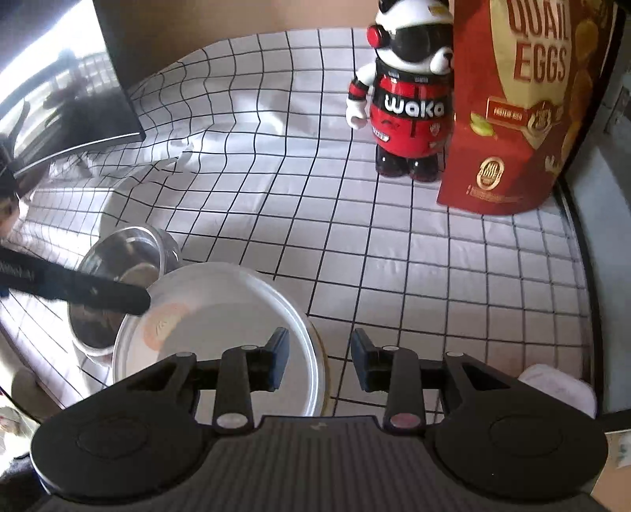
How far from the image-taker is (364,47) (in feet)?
1.072

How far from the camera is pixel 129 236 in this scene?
12.66 inches

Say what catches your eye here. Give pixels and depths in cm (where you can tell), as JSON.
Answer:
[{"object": "small white container", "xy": [560, 390]}, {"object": "checked cloth", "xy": [355, 252], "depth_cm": 33.1}, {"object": "dark monitor", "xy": [114, 79], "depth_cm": 27.8}]

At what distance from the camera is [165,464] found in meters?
0.040

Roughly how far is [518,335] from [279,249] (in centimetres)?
28.8

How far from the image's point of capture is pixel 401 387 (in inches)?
2.75

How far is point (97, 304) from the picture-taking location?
0.133 metres

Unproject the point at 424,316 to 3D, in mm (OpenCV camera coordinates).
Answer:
(107, 52, 285)

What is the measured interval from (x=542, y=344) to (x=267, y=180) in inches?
16.21

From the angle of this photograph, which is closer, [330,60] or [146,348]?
[146,348]

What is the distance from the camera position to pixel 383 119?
298mm

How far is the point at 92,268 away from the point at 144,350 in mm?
255

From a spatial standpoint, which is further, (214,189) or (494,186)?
(214,189)

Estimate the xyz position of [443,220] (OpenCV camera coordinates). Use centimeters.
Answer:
(15.1, -5.5, 33.7)

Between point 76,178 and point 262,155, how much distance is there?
422mm

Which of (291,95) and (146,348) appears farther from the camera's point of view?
(291,95)

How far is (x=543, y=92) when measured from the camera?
0.170 m

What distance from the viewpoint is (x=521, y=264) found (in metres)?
0.294
